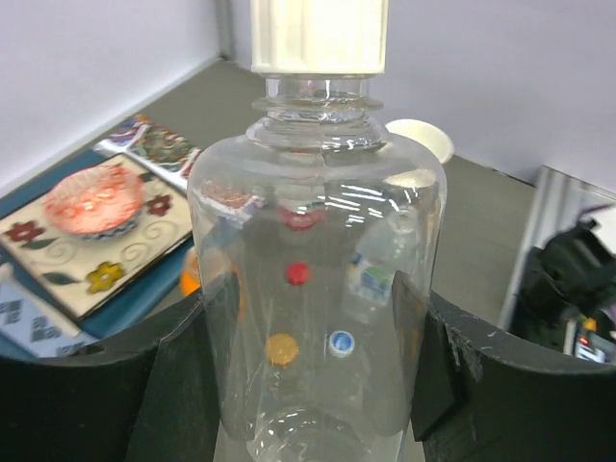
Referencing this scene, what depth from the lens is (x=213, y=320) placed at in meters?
0.10

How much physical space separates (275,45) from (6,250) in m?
0.57

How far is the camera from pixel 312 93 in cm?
8.1

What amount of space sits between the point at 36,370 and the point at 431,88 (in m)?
0.76

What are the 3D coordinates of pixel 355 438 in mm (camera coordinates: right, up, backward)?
(11, -55, -99)

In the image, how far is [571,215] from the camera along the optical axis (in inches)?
24.65

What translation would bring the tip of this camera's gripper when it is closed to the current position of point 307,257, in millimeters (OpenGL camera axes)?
(-2, 14, 73)

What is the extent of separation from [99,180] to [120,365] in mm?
538

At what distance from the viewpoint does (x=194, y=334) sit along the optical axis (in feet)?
0.32

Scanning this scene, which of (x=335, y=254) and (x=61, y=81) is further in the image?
(x=61, y=81)

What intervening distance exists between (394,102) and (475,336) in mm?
739

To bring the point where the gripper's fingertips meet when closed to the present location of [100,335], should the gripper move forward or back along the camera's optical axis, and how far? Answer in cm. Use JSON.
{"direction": "forward", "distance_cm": 28.2}

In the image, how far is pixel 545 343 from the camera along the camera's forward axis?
0.46 meters

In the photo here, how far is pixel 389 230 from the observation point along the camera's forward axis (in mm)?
76

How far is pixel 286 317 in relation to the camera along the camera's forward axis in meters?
0.08

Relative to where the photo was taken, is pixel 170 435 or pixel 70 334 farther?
pixel 70 334

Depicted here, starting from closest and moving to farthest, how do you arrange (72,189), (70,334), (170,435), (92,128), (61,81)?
(170,435) → (70,334) → (72,189) → (61,81) → (92,128)

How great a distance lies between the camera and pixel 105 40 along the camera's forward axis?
24.63 inches

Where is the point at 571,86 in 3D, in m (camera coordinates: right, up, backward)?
(0.408, 0.230, -0.587)

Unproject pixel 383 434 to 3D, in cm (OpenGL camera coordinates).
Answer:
(1.9, -5.5, -10.1)

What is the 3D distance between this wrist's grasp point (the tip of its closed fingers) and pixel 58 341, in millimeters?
421

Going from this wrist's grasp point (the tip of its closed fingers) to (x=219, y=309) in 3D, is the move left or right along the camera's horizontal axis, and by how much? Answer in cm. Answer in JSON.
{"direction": "left", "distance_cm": 2.3}

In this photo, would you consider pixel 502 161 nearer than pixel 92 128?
No

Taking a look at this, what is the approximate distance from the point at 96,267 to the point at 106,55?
388 millimetres

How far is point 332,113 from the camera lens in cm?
8.1

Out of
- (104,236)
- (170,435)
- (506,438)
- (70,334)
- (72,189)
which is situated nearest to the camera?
(506,438)

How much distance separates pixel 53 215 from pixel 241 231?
49.6 centimetres
